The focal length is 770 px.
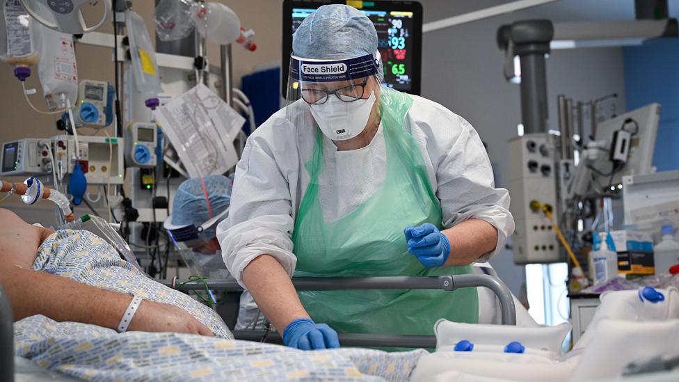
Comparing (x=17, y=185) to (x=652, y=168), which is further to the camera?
(x=652, y=168)

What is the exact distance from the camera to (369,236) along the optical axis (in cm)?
201

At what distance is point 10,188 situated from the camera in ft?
7.35

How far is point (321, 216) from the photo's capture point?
2.08m

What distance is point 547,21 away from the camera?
22.2ft

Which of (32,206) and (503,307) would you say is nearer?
(503,307)

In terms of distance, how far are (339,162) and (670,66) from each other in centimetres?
861

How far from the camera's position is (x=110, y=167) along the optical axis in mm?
3699

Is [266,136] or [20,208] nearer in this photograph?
[266,136]

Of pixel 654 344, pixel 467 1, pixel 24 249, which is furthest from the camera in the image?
pixel 467 1

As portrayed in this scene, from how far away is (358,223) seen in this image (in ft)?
6.66

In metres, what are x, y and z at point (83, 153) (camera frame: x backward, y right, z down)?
(-3.53, -1.18, -0.17)

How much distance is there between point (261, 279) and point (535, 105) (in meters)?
5.38

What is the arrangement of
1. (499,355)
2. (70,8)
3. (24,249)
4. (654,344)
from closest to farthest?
(654,344) < (499,355) < (24,249) < (70,8)

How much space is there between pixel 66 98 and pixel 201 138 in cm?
79

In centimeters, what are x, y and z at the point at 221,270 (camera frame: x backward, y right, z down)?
(-349, -54, 36)

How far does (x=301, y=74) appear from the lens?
1.96 m

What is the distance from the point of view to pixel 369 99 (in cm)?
204

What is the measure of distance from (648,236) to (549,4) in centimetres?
602

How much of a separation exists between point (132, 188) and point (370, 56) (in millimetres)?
2361

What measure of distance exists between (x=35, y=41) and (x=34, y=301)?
2124 mm

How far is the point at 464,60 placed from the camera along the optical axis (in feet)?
28.3

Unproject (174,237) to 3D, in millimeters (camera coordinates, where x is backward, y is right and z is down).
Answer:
(-3344, -722, 204)
